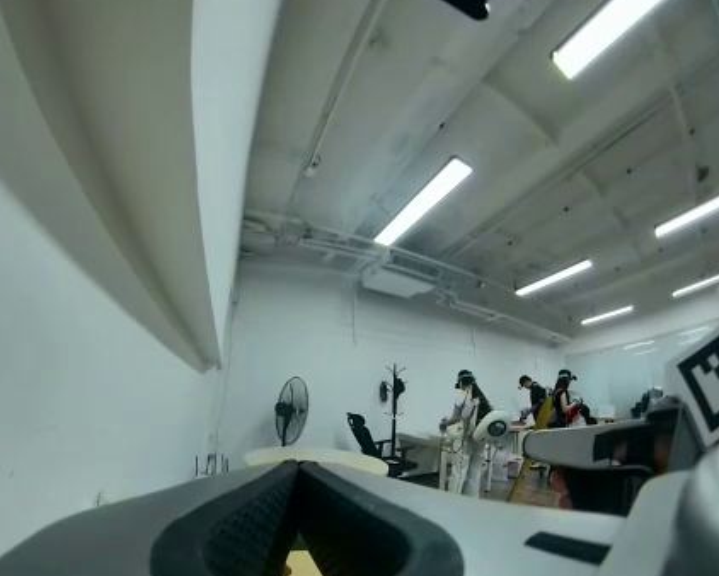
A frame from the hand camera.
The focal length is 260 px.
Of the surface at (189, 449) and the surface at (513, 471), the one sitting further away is the surface at (513, 471).
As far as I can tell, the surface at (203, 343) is 1.37 m from the camera.
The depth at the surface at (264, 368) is 2.90 m.
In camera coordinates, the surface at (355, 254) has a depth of 3.57 m.
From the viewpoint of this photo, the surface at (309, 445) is 2.77 m away.
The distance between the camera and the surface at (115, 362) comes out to 0.35 m.
